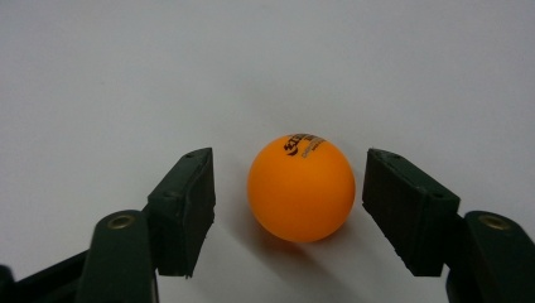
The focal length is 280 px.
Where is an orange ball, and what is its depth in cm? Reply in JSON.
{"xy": [302, 179], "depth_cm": 8.7}
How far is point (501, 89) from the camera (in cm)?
14.9
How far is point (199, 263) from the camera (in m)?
0.11
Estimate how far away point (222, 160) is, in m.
0.13
